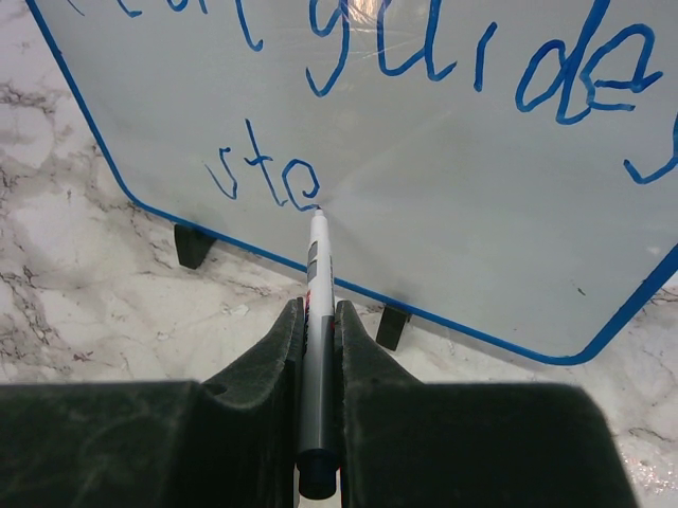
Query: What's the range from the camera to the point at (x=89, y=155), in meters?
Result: That's 0.339m.
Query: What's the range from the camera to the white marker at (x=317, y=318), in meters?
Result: That's 0.130m.
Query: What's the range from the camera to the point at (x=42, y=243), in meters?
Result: That's 0.313m.
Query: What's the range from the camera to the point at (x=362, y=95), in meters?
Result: That's 0.151m.
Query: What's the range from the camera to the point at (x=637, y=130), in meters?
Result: That's 0.120m.
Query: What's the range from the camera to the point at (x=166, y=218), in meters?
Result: That's 0.281m.
